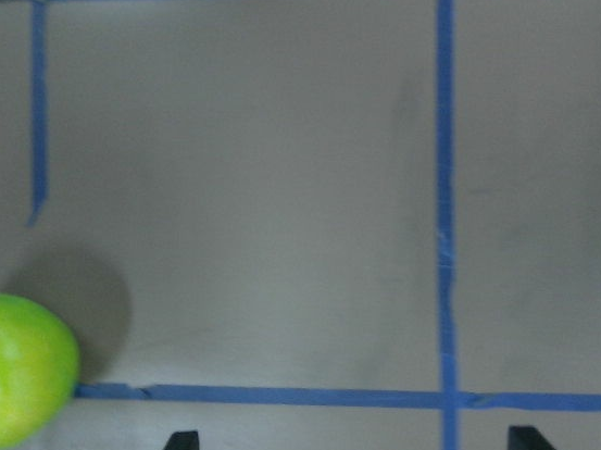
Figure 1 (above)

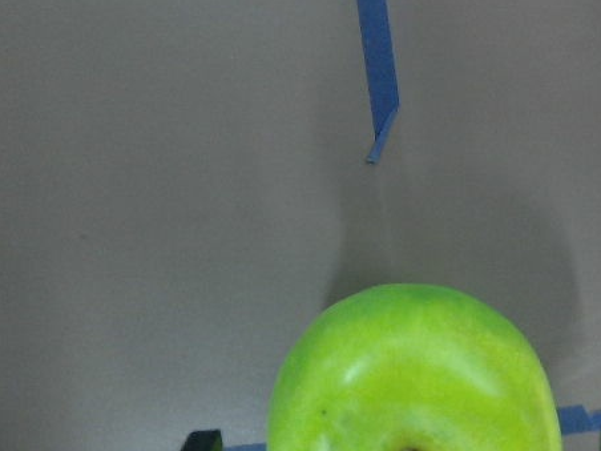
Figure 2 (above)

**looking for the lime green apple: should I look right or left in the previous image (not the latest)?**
Left.

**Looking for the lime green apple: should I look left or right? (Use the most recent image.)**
Right.

